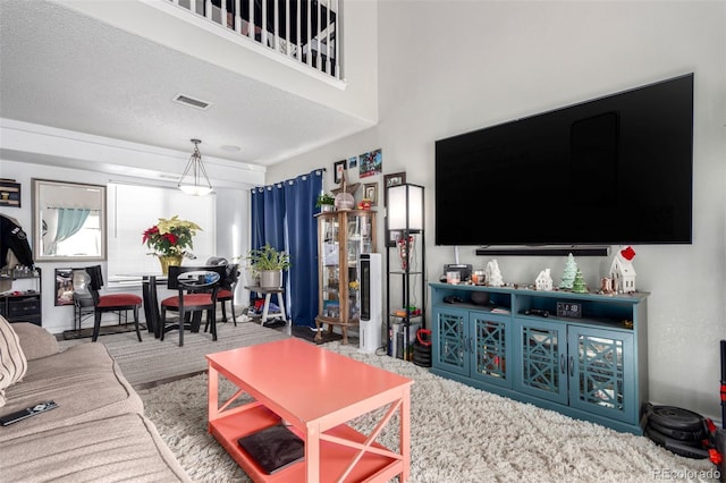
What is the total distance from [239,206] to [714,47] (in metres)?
5.73

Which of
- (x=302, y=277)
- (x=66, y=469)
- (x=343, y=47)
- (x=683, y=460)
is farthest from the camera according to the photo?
(x=302, y=277)

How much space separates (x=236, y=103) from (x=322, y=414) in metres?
2.92

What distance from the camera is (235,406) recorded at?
2.25 meters

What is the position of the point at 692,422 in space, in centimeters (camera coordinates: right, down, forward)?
(160, 88, 174)

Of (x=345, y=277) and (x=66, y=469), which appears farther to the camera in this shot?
(x=345, y=277)

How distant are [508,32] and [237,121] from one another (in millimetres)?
2639

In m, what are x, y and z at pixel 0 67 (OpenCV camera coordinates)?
(-2.60, -1.25, 2.56)

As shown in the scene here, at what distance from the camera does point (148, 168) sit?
4477mm

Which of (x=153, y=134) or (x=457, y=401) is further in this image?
(x=153, y=134)

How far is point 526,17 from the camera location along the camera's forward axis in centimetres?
266

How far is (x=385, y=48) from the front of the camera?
3.77 metres

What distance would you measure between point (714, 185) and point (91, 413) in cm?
311

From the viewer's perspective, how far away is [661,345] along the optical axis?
6.95 feet

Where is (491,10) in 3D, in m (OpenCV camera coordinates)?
(1.03, -1.85, 2.86)

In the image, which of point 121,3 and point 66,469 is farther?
point 121,3

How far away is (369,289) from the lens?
3.50m

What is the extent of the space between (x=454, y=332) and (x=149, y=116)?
11.4 feet

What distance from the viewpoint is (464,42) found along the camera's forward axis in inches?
120

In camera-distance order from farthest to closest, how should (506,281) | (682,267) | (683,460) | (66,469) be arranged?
(506,281) > (682,267) > (683,460) > (66,469)

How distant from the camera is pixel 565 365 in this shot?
214 cm

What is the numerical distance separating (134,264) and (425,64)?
4.61 m

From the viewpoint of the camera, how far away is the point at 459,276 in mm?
2830
